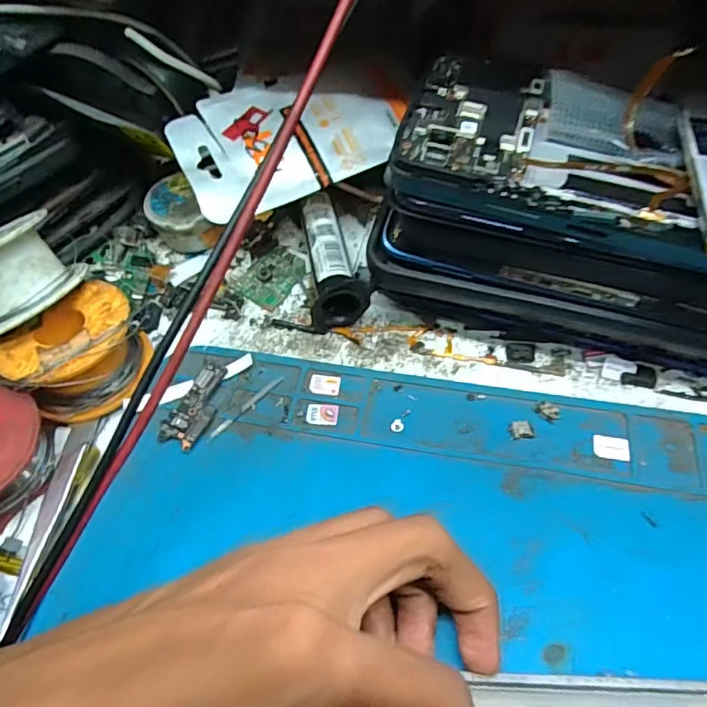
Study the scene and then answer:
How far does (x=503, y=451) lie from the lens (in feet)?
0.68

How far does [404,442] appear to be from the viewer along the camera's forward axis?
21.1cm

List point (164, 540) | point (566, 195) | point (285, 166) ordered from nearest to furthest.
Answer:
point (566, 195), point (164, 540), point (285, 166)

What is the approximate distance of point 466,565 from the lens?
0.520 ft

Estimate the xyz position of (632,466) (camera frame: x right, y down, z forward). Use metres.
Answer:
(0.103, 0.042, 0.202)

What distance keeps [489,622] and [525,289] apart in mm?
117

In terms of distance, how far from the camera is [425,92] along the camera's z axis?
0.20m

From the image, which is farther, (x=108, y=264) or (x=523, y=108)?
(x=108, y=264)

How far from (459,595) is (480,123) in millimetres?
153

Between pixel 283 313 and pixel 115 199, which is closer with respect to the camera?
pixel 283 313

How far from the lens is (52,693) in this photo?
0.11 metres

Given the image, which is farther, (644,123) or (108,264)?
(108,264)

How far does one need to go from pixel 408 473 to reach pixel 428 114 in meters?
0.13

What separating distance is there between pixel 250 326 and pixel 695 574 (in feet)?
0.64

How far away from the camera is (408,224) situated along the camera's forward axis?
20.5 centimetres

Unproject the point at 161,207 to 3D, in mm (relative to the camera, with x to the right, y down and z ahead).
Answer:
(-94, -71, 266)

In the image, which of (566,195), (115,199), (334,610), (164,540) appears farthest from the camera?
(115,199)

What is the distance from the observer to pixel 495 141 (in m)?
0.18

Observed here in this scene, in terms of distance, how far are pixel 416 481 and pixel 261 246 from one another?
0.475 ft

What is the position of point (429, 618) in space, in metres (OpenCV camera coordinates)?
(0.023, 0.080, 0.166)

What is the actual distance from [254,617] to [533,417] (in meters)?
0.14

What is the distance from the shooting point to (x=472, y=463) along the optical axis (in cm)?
20.5

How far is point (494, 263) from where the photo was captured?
20.4cm
